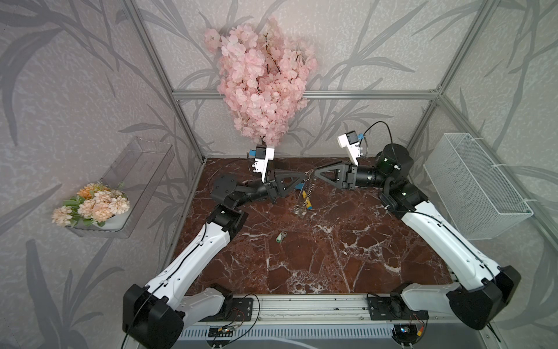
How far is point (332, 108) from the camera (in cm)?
104.1
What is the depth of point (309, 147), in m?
1.227
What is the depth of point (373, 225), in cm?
96.5
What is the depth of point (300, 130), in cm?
113.9
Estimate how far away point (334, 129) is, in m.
1.143
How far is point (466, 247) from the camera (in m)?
0.431
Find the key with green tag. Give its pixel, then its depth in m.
(282, 235), 0.929 m
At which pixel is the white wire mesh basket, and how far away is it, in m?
(469, 201), 0.792 m
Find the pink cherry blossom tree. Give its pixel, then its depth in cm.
(263, 88), 76.3 cm
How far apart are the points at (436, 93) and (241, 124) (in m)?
0.859
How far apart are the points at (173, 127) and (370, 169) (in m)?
0.920
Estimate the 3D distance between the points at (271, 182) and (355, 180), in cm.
20.7
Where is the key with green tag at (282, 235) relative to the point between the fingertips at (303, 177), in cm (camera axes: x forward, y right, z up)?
35.5, -7.8, -25.5
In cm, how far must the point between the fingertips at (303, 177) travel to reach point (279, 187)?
7.2
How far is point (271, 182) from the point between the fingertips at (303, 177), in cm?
9.8
